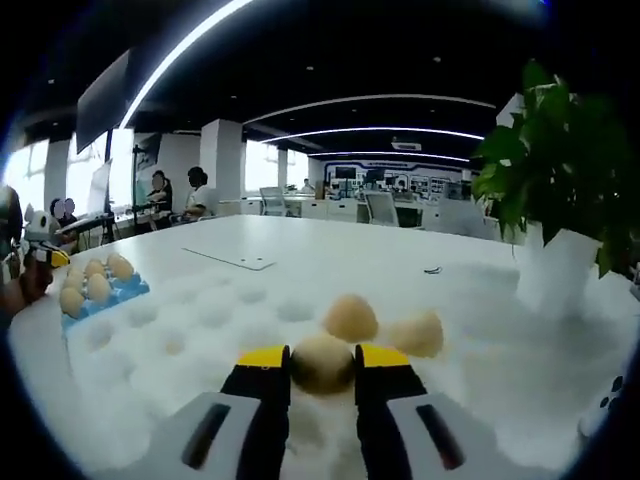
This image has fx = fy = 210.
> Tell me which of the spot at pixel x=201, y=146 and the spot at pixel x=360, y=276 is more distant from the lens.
spot at pixel x=201, y=146
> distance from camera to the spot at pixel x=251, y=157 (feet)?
15.7
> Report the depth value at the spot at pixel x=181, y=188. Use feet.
12.4
